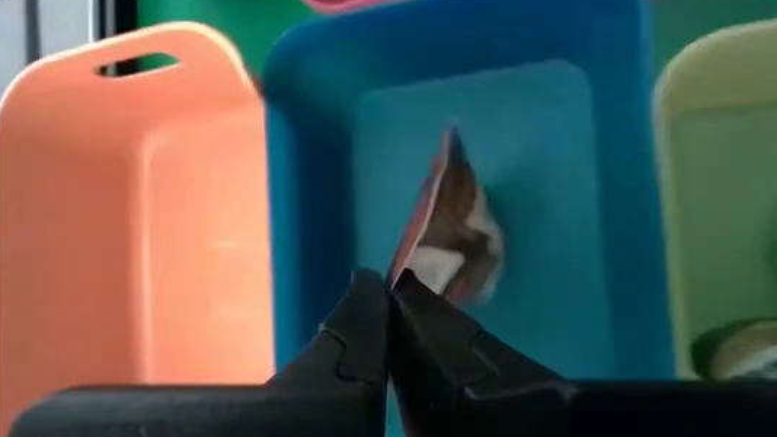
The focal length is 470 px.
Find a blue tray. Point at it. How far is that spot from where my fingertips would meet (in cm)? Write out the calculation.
Where the fingertips would meet: at (382, 294), depth ~ 11.0 cm
Blue tray: at (504, 56), depth ~ 20.8 cm
Ahead = object depth - fingertip depth = 20.8 - 11.0 = 9.8 cm
Right of the fingertips ~ 6.3 cm
Down from the fingertips ~ -8.8 cm
Straight-line distance = sqrt(ahead**2 + right**2 + down**2) = sqrt(9.8**2 + 6.3**2 + (-8.8)**2) = 14.6 cm
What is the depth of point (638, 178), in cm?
15.5
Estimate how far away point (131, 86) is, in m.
0.253
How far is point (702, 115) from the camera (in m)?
0.190
